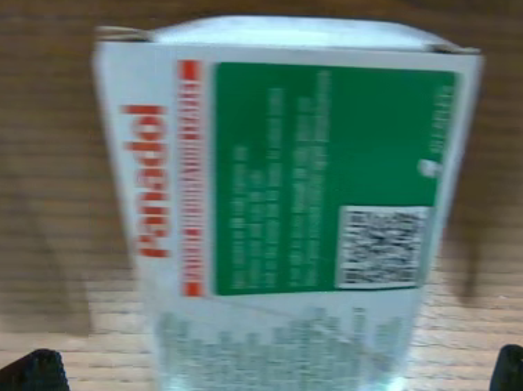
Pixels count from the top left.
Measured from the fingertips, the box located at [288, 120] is 5.6 centimeters away.
